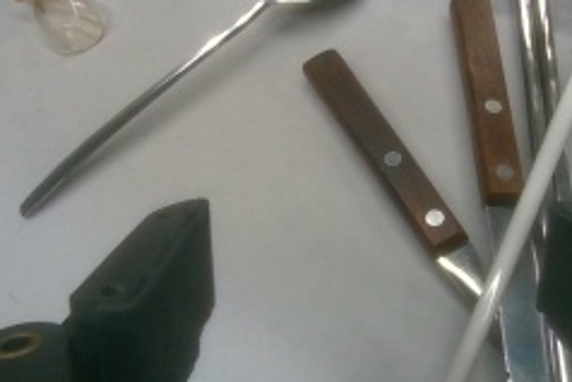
Dragging a cursor across the photo from the left edge to the right edge, which would it pass first, the knife at [429, 217] or the white stick at [522, 222]?
Answer:
The knife.
If a sheet were pulled sideways across the picture so it covered the white stick at [522, 222] before the knife at [429, 217], which side would it come from, right or left?
Answer:
Right.
